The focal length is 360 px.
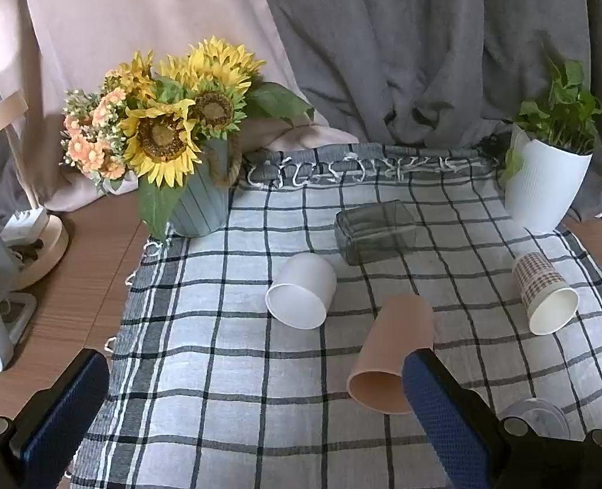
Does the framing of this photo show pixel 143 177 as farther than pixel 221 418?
Yes

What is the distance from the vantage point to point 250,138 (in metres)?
0.606

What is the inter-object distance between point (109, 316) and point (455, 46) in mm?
622

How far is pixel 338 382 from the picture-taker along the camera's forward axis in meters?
0.345

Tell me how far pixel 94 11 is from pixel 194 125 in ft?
0.975

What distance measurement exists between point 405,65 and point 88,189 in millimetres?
643

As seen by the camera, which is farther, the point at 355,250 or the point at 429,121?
the point at 429,121

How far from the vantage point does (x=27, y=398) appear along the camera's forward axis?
1.045ft

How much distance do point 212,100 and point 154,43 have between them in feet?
0.722

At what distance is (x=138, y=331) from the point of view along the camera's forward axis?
1.300 ft

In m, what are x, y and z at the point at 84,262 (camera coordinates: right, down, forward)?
(-0.350, 0.029, 0.507)

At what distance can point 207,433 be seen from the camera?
0.303m

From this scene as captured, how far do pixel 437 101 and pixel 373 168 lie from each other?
0.551ft

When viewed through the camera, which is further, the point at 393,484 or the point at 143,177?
the point at 143,177

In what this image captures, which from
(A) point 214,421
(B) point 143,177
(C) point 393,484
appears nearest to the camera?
(C) point 393,484

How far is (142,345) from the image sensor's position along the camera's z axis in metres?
0.381

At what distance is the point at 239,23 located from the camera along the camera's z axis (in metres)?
0.451

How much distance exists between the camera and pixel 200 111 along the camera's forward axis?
1.161ft

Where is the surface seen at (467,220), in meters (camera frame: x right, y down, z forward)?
(0.265, -0.039, 0.524)

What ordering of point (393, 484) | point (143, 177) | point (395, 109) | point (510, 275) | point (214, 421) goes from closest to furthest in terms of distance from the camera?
point (393, 484)
point (214, 421)
point (143, 177)
point (510, 275)
point (395, 109)

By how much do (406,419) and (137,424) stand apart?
270 mm

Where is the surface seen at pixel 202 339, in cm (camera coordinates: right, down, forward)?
(-11.0, 10.8, 38.6)

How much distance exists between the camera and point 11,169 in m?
0.601
